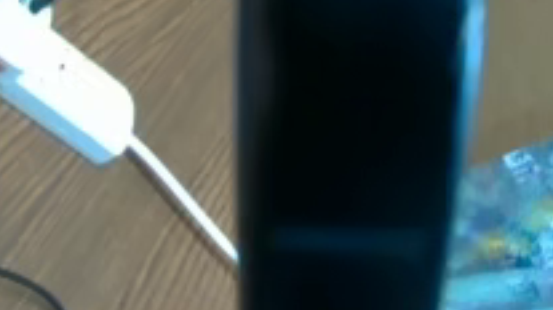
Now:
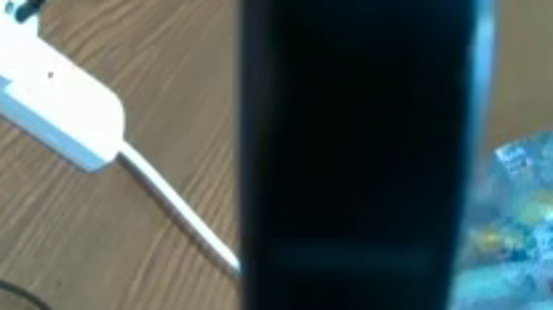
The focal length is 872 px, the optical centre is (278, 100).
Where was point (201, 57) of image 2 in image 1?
[212, 53]
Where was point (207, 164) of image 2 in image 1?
[214, 161]
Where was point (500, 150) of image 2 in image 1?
[508, 157]
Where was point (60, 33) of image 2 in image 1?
[72, 25]
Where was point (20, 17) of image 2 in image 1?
[33, 8]
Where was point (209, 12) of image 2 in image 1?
[221, 8]
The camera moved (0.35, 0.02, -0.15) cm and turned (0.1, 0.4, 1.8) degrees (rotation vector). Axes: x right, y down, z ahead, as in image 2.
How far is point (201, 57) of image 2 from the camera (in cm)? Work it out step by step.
Same point in image 1: (212, 53)
Lens distortion: small
Without the rotation = (212, 53) rotated by (-0.1, -0.4, -1.8) degrees = (204, 57)
Disparity in x = 204 - 201 = 3 px, too small to triangulate
Depth by eye ≈ 82.1 cm
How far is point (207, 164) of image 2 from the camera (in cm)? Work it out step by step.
Same point in image 1: (214, 161)
Lens distortion: small
Without the rotation = (214, 161) rotated by (-0.1, -0.4, -1.8) degrees = (210, 165)
Disparity in x = 210 - 207 = 3 px, too small to triangulate
Depth by eye ≈ 76.1 cm
